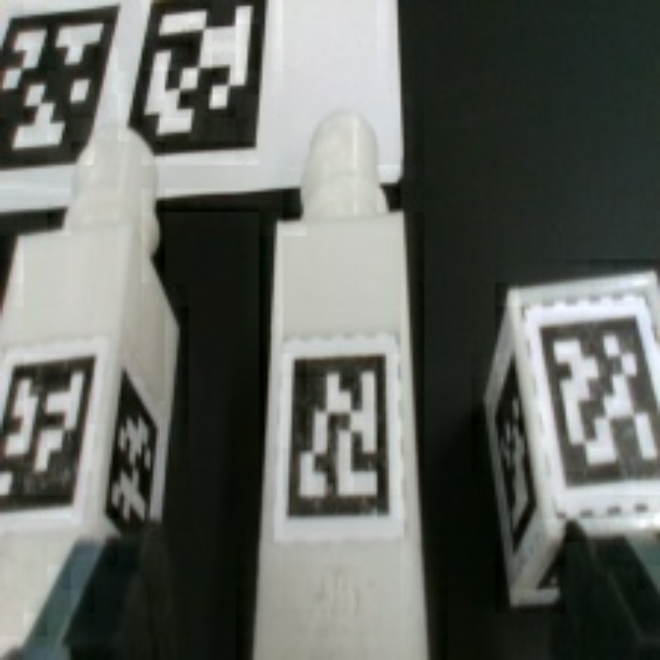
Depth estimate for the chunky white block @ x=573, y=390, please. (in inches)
Estimated at 3.6 in.
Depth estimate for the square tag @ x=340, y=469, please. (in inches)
Estimated at 3.6 in.
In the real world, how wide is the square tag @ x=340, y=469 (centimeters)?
About 2.4 cm.
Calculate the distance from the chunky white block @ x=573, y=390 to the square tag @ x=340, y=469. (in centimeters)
~4.7 cm
